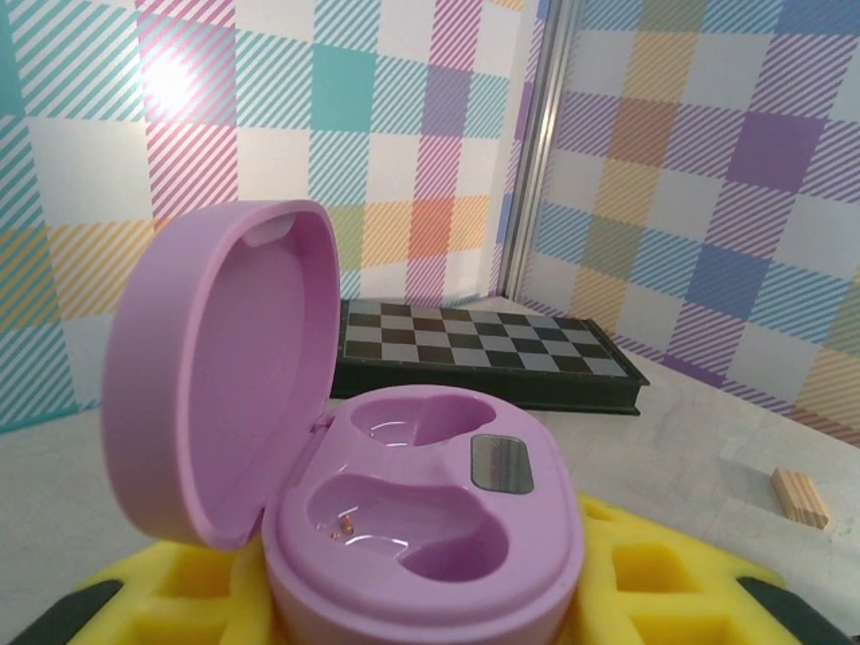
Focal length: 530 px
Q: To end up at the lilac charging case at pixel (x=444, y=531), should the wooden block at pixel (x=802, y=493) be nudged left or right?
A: Left
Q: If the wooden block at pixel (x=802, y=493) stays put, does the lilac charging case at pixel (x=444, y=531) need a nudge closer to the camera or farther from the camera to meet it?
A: Farther
